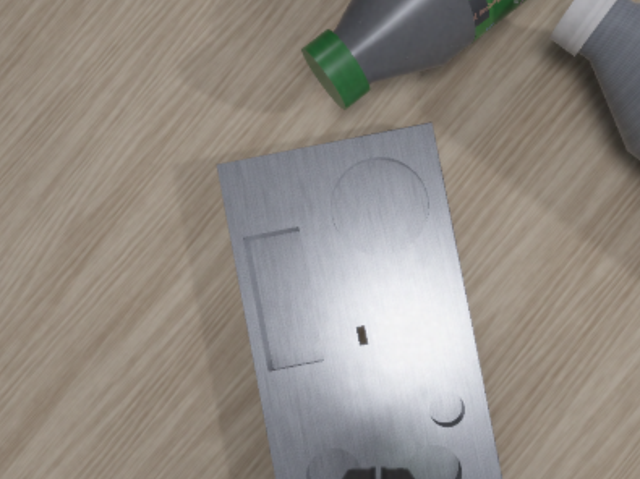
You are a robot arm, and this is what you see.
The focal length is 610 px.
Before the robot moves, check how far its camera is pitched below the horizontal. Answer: About 80°
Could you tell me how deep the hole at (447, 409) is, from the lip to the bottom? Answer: About 0.5 inches
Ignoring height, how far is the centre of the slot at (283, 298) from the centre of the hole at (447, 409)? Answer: About 3.4 inches
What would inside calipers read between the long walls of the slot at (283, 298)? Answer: About 1.0 inches
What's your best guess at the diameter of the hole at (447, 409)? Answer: About 0.6 inches
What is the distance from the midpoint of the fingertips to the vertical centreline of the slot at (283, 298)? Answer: About 2.4 inches
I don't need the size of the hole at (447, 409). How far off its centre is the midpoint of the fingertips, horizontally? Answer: About 1.1 inches
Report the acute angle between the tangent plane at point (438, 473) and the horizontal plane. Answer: About 0°
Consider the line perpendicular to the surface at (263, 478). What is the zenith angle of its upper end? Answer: About 0°
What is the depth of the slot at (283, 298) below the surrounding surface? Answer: About 0.5 inches
